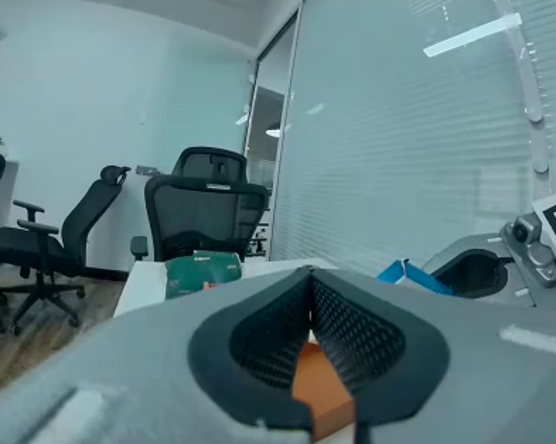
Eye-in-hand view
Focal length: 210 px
3 meters: is the spot at (108, 159) farther than that from the camera? Answer yes or no.
no
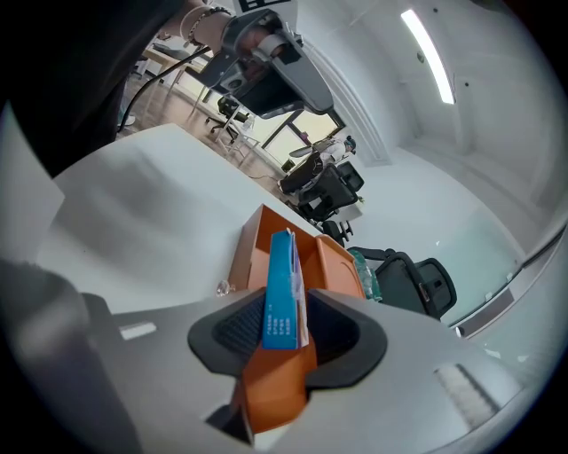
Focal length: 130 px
0.13 meters: is the bandages at pixel (281, 276) farther than that from the camera? Answer yes or no.
no
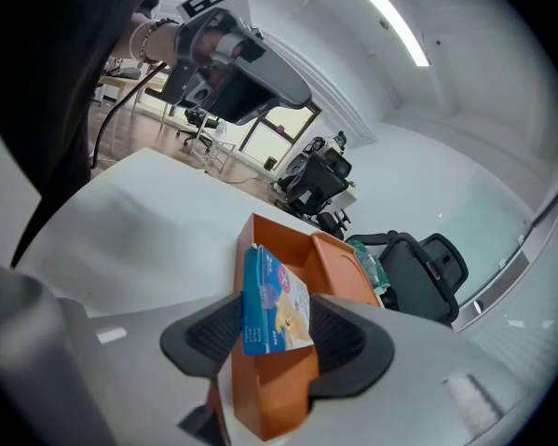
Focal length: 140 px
0.54 meters: is the spot at (319, 258) farther than that from the camera? Answer yes or no.
no
